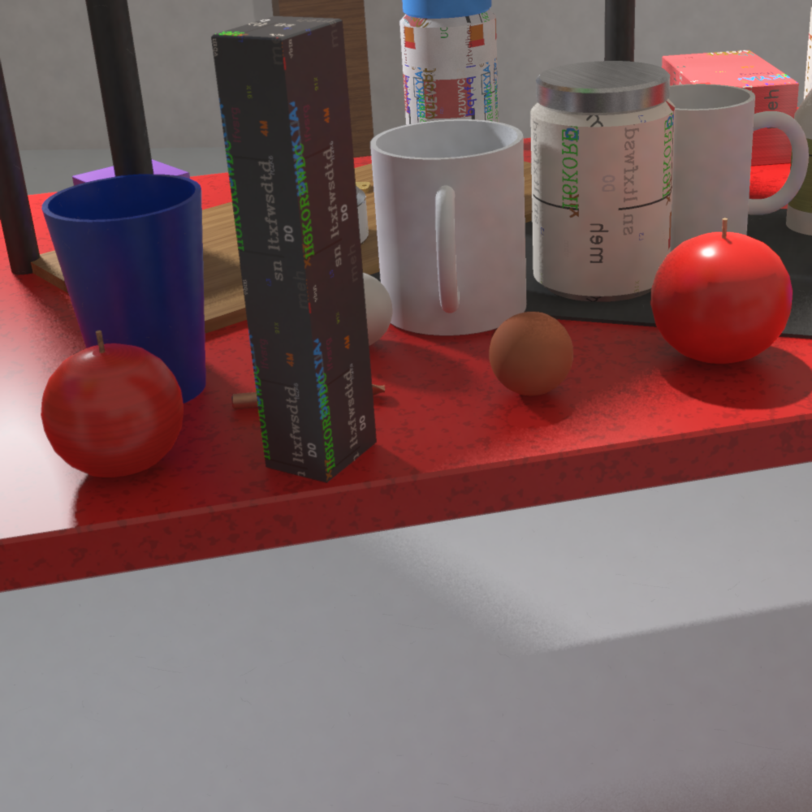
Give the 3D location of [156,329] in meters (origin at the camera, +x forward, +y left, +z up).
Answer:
(0.634, 0.126, 0.039)

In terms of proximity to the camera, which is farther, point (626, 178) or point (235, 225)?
point (626, 178)

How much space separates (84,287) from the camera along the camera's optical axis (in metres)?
0.624

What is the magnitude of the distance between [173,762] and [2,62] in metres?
2.986

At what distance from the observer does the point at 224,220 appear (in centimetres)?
91.8

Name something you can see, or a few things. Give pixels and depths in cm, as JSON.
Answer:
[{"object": "box", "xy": [298, 239], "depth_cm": 52.6}, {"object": "ball", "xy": [531, 353], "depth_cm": 62.1}]

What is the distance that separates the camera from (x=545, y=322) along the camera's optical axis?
2.059ft

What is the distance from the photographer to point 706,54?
106.8 cm

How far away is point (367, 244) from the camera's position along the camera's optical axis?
0.851 meters

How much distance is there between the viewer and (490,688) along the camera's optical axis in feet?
4.885

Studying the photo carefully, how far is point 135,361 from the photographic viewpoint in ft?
1.888

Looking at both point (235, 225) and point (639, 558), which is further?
point (639, 558)

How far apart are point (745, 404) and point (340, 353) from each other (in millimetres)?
207

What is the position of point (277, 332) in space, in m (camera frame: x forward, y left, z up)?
(0.555, 0.057, 0.032)

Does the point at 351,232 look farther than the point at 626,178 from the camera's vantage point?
No

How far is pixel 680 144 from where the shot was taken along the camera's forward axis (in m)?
0.768

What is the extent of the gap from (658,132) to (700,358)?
140 mm

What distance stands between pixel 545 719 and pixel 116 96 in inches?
38.77
